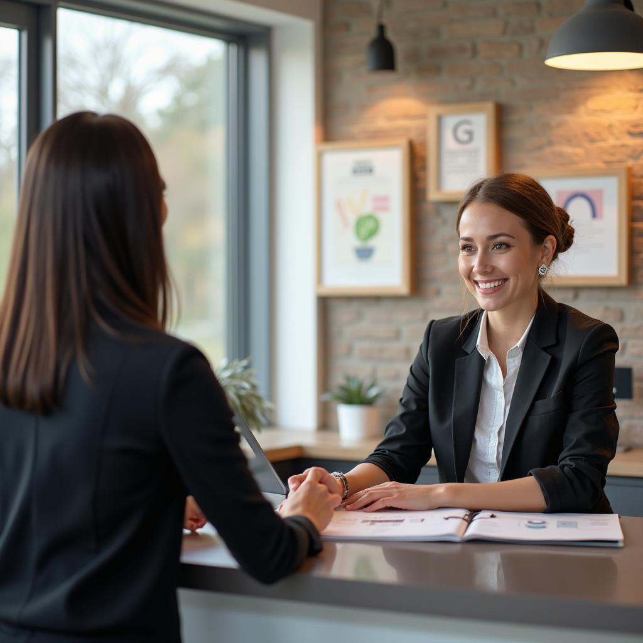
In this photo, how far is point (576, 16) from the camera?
122 inches

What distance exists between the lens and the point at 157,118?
169 inches

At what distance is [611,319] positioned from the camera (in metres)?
4.03

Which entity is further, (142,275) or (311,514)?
(311,514)

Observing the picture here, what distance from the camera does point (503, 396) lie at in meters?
2.35

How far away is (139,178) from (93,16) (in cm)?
301

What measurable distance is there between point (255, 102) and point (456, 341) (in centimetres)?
259

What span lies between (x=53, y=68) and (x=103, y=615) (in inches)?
114

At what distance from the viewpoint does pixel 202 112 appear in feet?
14.9

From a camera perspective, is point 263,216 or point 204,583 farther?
point 263,216

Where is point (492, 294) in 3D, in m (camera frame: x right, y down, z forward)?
(0.42, -0.06, 2.33)

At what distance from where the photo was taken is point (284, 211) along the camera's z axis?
4.70 meters

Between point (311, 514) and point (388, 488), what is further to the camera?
point (388, 488)

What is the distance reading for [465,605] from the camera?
1.33 m

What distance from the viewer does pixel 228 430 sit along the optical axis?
1.27 metres

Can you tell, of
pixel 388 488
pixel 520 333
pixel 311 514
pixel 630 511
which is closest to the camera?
pixel 311 514

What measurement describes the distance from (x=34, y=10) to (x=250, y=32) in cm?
120

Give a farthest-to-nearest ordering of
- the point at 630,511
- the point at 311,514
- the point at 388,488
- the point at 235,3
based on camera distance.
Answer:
1. the point at 235,3
2. the point at 630,511
3. the point at 388,488
4. the point at 311,514

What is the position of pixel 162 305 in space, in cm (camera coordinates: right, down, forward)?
(-23, -2, 136)

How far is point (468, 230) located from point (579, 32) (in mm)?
1088

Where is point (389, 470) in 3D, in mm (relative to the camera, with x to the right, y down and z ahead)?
(162, 355, 2293)

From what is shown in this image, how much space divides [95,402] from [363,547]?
57cm

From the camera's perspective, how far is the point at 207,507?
128cm
